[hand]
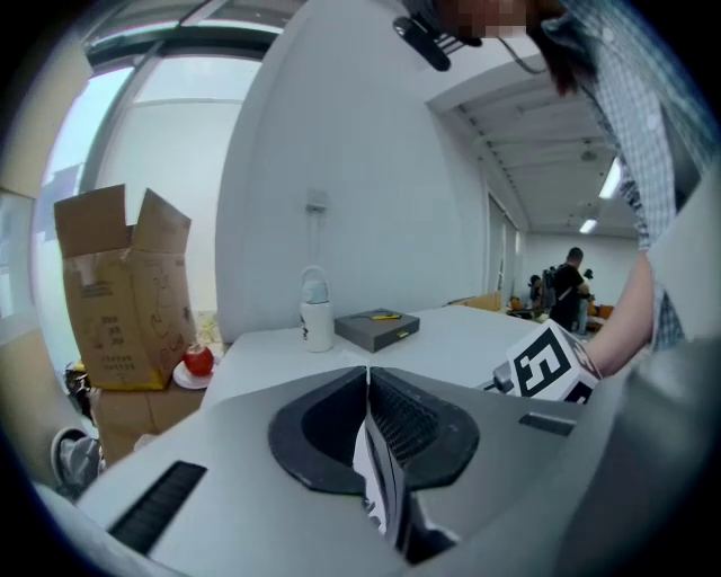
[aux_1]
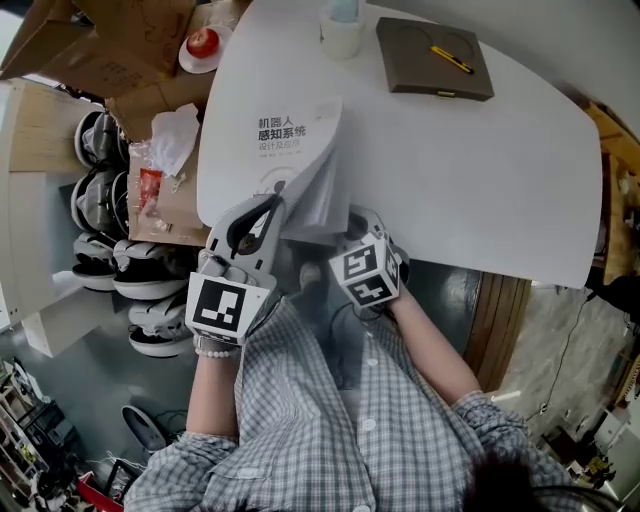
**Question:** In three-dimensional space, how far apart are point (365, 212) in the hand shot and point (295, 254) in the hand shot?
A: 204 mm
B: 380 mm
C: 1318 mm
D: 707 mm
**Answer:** B

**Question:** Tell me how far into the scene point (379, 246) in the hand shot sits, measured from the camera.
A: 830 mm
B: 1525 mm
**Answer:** A

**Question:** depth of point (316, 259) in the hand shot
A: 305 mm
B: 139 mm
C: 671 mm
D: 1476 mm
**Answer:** C

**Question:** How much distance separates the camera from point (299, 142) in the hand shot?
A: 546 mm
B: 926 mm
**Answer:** A

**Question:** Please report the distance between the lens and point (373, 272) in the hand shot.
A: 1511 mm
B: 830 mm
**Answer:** B

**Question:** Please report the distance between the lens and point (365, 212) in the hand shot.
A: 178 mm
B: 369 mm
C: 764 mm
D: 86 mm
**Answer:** C

